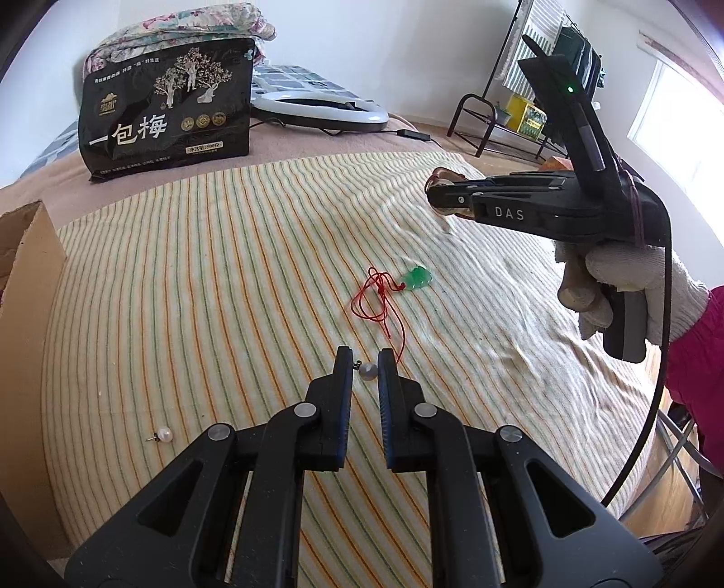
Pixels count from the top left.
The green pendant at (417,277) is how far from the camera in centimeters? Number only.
21.3
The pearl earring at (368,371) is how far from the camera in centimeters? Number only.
15.7
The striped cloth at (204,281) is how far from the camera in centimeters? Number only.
16.8
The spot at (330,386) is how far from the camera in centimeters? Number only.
9.0
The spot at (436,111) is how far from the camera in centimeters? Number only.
176.5
